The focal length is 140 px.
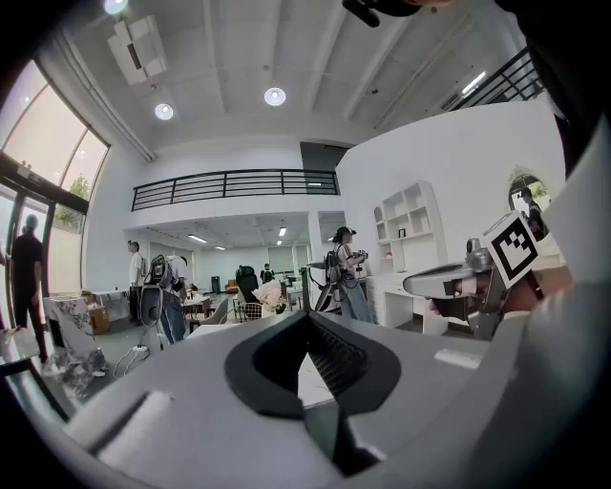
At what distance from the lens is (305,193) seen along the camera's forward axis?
385.6 centimetres

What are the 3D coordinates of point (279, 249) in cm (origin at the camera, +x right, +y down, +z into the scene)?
(-124.8, 39.2, 721.4)

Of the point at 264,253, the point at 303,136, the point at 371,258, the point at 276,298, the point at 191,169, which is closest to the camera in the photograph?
the point at 276,298

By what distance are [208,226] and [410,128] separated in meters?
5.581

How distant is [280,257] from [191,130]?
6.405 meters

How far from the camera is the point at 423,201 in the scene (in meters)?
1.666

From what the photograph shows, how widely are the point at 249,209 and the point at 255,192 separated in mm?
613

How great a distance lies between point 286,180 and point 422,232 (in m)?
3.440

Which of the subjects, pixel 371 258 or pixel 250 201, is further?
pixel 250 201

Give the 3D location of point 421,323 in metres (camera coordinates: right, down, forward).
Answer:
(1.790, 1.240, 1.658)

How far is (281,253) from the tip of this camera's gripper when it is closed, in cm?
723.0

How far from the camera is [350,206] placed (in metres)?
3.439

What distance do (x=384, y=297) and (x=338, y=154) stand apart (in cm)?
616.9

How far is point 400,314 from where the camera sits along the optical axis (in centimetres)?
179.0

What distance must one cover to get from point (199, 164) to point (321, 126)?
13.568 ft

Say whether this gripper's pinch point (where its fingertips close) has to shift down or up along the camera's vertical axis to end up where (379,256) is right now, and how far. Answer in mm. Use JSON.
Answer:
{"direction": "down", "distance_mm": 218}

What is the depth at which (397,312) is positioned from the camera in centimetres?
177.9

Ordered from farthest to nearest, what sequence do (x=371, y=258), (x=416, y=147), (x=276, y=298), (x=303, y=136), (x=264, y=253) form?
(x=264, y=253), (x=303, y=136), (x=371, y=258), (x=416, y=147), (x=276, y=298)

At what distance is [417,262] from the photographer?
182.7 cm

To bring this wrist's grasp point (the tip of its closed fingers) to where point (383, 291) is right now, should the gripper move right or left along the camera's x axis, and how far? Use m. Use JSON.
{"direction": "right", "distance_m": 1.082}

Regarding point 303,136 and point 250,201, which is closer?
point 250,201

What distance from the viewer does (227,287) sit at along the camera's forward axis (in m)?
6.553

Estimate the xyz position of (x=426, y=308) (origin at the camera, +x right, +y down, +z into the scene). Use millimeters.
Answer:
(1297, 711, 1174)

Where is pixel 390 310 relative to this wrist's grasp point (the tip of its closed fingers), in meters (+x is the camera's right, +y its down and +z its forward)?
(1.228, 0.926, 1.641)

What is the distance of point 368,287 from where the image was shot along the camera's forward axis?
6.728 feet

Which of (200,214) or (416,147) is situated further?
(200,214)

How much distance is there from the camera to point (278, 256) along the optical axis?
7.170 m
